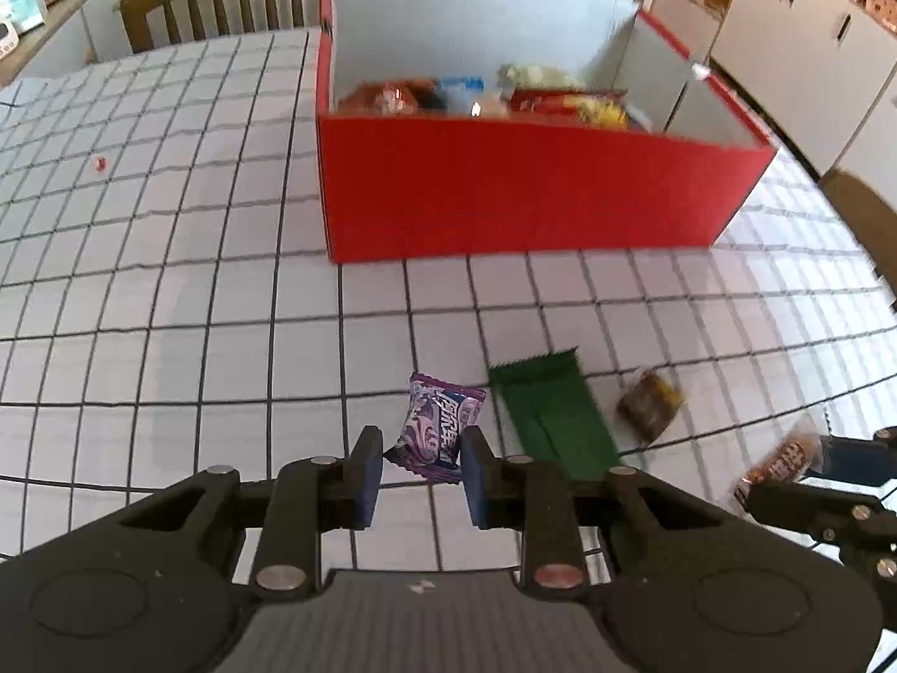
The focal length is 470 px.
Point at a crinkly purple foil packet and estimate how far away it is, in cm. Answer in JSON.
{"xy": [441, 410], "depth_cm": 15.4}
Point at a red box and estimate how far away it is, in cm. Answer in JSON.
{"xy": [416, 184], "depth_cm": 22.4}
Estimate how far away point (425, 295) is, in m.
0.270
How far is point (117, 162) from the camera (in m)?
0.316
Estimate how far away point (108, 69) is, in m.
0.399
